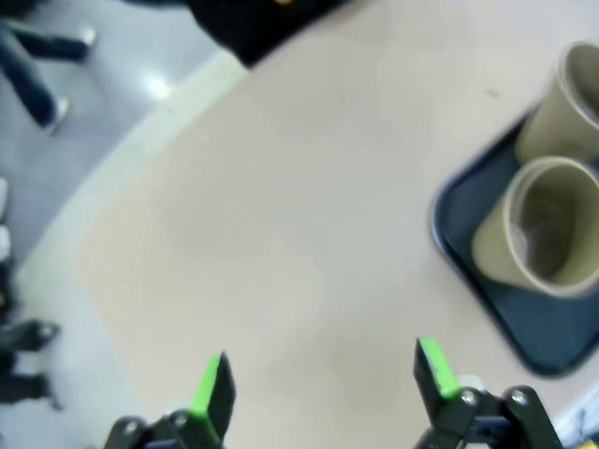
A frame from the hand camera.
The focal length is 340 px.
Operator: Can you tell how far pixel 445,254 is from the camera? [centimeters] Use a full sentence.
Robot: In camera coordinates, pixel 445,254 has a depth of 32.6 cm.
Operator: Based on this photo, what's the distance between pixel 264,64 and pixel 224,14? [centimeters] Use a full sentence.
Robot: In the real scene, pixel 264,64 and pixel 224,14 are separated by 17.5 cm, point to point.
Operator: please estimate depth for pixel 51,175
[centimeters] Use a full sentence.
Robot: Seen from the camera, pixel 51,175 lies at a depth of 181.8 cm.
Operator: How far does pixel 224,14 lie from the point of view of this shot? [centimeters] Use a full sentence.
Robot: The camera is separated from pixel 224,14 by 49.4 cm.
Operator: Is pixel 504,109 nearer the camera than pixel 264,64, or is it the reverse? Use a full sentence.
Robot: Between pixel 504,109 and pixel 264,64, the one more in the foreground is pixel 504,109.
Operator: Depth estimate for pixel 367,367, please. [centimeters] Use a full sentence.
Robot: From where the picture was taken, pixel 367,367 is about 33.7 cm away.
Operator: How distant is pixel 367,367 from pixel 51,175? [centimeters] Use a full sentence.
Robot: The estimated distance from pixel 367,367 to pixel 51,175 is 232.8 cm.
